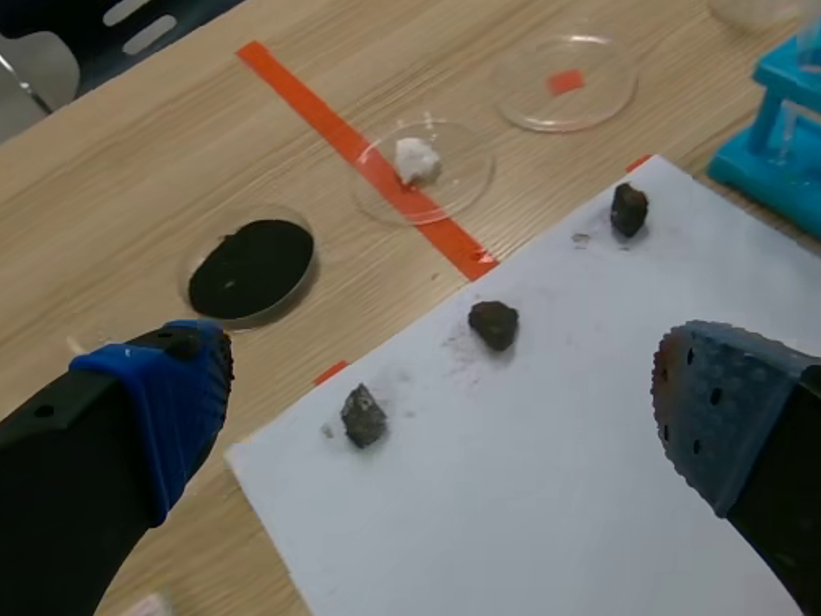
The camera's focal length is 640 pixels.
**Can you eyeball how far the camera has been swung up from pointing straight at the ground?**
~37 degrees

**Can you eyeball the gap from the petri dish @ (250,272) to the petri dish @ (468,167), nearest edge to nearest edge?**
~1.3 inches

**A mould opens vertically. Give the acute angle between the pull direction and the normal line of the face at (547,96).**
~1 degree

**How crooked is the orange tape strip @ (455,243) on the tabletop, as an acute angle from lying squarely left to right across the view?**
~56 degrees

